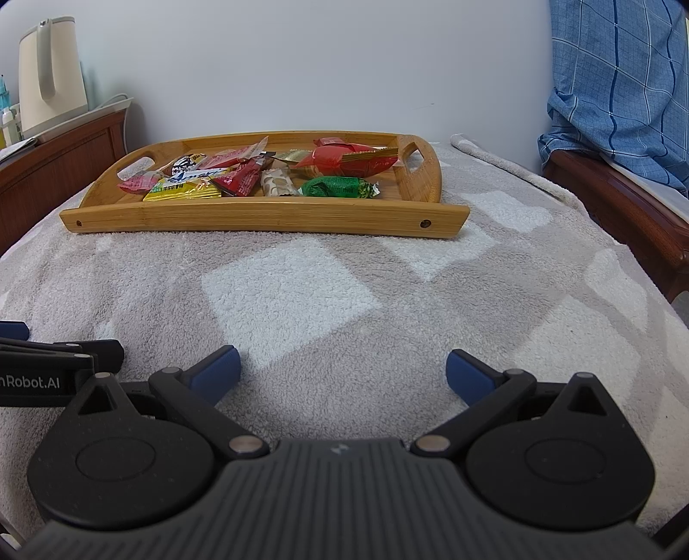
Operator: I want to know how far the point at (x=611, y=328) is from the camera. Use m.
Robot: Somewhere near 0.164 metres.
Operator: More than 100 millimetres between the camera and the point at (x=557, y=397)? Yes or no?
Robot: No.
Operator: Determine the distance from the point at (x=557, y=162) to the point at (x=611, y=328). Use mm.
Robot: Approximately 470 millimetres.
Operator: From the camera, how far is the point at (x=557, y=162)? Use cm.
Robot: About 48.7 centimetres.
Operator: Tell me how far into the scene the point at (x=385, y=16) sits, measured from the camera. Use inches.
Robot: Depth: 18.6 inches.
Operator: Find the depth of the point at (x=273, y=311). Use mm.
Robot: 179 millimetres, roughly.
